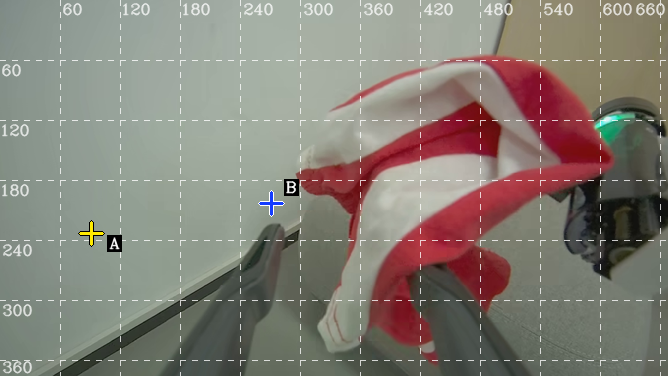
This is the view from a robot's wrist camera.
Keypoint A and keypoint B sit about 40.0 centimetres from each other.
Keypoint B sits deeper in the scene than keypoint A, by 29.2 centimetres.
